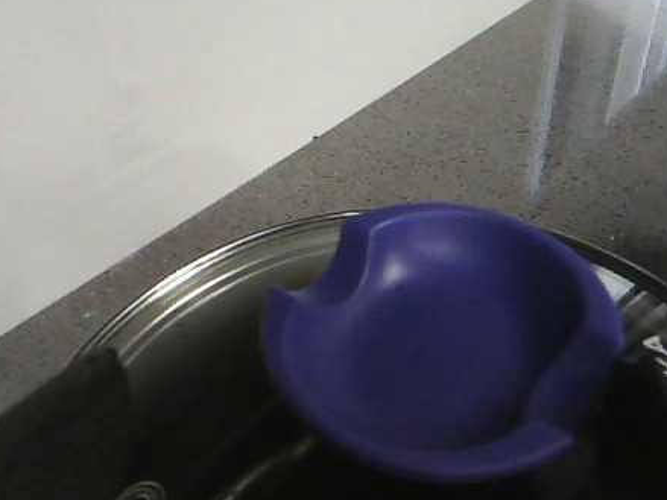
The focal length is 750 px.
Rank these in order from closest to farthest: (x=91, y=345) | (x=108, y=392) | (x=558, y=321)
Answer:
(x=108, y=392) < (x=558, y=321) < (x=91, y=345)

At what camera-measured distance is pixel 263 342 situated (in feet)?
0.420

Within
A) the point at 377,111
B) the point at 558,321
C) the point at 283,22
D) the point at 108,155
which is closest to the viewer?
the point at 558,321

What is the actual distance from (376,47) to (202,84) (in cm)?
15.9

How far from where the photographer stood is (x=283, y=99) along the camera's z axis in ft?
1.544

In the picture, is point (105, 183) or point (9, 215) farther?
point (105, 183)

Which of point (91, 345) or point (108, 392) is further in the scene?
point (91, 345)

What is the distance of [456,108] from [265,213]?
0.582 ft

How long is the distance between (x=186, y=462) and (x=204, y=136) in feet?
0.885

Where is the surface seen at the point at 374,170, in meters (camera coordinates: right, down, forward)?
(0.027, -0.051, 0.483)

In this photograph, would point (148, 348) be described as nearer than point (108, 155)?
Yes

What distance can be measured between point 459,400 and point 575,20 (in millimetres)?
601

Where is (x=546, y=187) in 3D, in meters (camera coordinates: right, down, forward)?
(0.135, -0.039, 0.468)

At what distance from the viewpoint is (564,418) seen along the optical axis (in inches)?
4.64

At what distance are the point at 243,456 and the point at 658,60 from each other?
52.7cm

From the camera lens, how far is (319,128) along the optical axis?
0.514m

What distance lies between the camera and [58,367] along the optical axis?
368 millimetres

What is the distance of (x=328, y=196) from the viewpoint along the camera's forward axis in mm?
463

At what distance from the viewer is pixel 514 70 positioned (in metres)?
0.580

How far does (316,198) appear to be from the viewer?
1.517ft

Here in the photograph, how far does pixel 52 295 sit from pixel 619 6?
0.546 m

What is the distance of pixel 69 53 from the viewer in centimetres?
34.2

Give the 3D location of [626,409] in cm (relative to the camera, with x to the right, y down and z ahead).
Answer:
(4.2, 2.3, 10.9)
